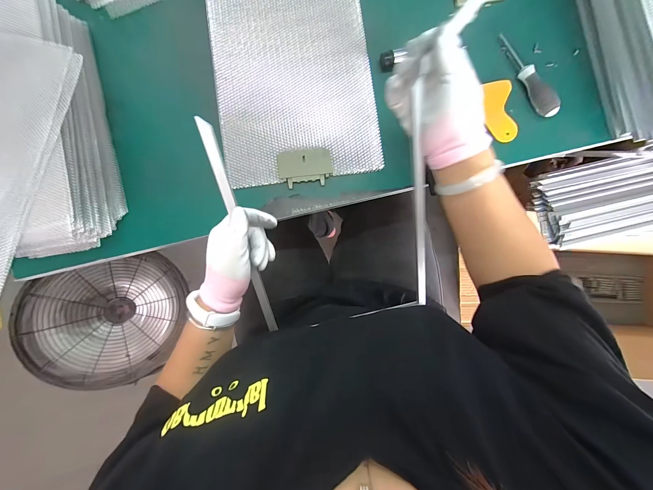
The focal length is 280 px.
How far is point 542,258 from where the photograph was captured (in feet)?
1.07

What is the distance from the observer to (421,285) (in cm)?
44.3

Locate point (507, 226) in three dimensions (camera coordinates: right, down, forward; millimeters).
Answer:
(215, -22, 327)

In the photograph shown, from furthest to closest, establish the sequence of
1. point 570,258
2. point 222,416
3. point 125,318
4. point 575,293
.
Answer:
point 570,258 → point 125,318 → point 575,293 → point 222,416

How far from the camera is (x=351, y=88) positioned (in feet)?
1.48

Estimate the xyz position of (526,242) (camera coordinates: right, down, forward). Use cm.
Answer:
(23.7, -0.3, 32.7)

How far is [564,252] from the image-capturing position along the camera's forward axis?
3.434 ft

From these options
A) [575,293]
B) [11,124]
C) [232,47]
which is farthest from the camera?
[232,47]

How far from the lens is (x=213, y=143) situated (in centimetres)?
29.2

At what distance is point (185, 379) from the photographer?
1.142 feet

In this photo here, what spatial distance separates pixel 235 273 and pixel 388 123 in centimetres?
31.7

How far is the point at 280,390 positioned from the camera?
256 millimetres

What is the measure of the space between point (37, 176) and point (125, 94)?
21.1 centimetres

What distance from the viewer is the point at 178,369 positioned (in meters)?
0.35

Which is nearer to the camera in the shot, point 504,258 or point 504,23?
point 504,258

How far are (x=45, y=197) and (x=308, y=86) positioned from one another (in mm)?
397

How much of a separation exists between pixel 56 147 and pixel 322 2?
45.0 centimetres

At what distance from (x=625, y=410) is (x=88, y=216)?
576 millimetres

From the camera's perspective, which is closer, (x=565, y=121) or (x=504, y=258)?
(x=504, y=258)

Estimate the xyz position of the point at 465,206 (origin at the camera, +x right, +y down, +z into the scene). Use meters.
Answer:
(0.177, -0.048, 0.350)

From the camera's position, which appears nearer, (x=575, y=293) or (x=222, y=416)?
(x=222, y=416)

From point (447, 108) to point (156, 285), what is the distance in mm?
1025

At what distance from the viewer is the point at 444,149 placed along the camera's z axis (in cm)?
31.9
